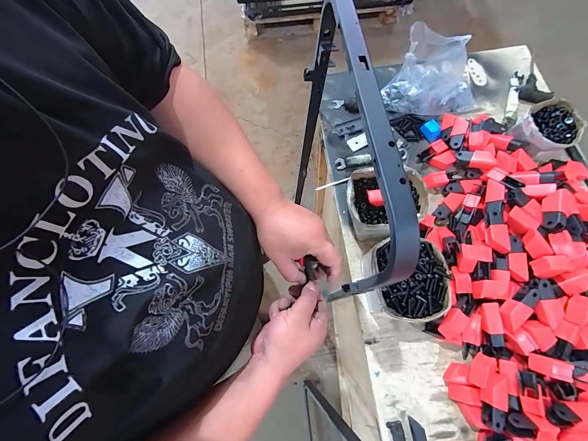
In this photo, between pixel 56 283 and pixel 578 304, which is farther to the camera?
pixel 578 304

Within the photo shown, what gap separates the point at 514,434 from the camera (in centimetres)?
47.3

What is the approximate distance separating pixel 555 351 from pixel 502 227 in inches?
9.42

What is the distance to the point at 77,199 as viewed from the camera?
0.188 meters

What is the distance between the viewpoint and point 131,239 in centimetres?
23.5

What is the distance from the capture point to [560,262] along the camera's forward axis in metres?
0.506

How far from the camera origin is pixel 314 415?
119.1 cm

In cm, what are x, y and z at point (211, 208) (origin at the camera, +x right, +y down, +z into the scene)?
(-9.4, -1.4, 31.4)

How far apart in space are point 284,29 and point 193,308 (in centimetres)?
220.4

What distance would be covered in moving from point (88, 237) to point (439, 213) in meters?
0.641

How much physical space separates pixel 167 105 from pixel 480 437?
2.518 ft

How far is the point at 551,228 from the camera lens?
0.537 meters

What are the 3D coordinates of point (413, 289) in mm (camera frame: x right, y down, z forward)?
(230, 133, 530)

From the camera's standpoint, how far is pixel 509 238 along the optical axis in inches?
21.73

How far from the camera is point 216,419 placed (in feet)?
1.005

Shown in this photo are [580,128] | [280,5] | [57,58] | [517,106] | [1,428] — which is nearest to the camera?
[1,428]

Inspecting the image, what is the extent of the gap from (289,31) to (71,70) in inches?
84.11

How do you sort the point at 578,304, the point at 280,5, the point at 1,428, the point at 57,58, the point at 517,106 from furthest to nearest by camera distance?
1. the point at 280,5
2. the point at 517,106
3. the point at 578,304
4. the point at 57,58
5. the point at 1,428

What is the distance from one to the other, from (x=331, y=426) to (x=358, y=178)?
1.094m

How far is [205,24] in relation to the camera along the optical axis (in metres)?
2.094

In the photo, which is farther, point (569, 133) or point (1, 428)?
point (569, 133)

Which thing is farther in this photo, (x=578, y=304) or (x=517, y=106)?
(x=517, y=106)

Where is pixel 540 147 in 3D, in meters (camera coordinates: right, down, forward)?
(0.575, -0.171, 0.628)
